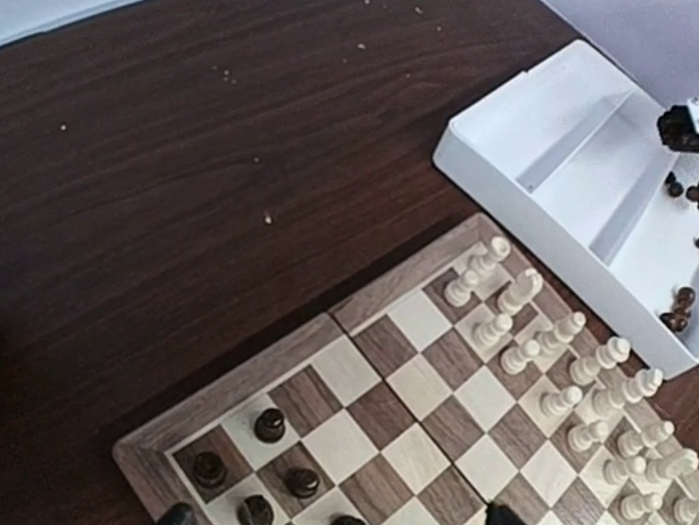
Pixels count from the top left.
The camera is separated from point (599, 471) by 29.3 cm.
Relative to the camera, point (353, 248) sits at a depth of 36.6 cm.
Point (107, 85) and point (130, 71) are 2.5 cm apart.
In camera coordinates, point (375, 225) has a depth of 38.0 cm.
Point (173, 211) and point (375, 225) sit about 14.2 cm from each other.
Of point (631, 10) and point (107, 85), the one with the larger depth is point (631, 10).
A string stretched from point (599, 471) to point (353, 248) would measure 22.0 cm.
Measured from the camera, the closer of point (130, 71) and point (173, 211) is point (173, 211).
